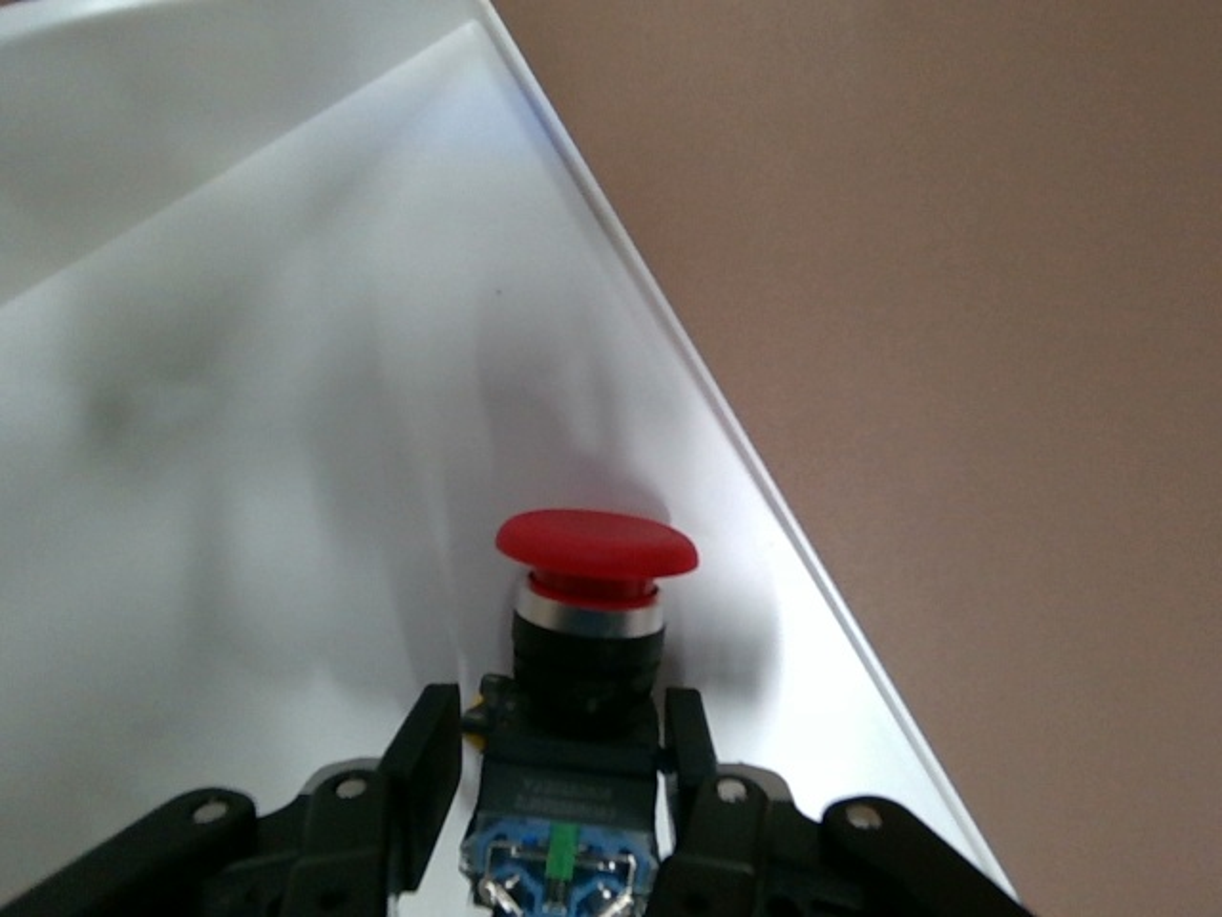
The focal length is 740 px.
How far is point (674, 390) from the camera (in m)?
0.169
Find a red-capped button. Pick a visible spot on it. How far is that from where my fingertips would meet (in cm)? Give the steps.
Where the fingertips would meet: at (567, 730), depth ~ 16.4 cm
Red-capped button: at (592, 558), depth ~ 14.1 cm
Ahead = object depth - fingertip depth = 14.1 - 16.4 = -2.3 cm
Right of the fingertips ~ 0.6 cm
Down from the fingertips ~ -4.1 cm
Total distance = sqrt(ahead**2 + right**2 + down**2) = sqrt((-2.3)**2 + 0.6**2 + (-4.1)**2) = 4.7 cm
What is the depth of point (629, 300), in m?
0.168
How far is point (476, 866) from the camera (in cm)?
13.4
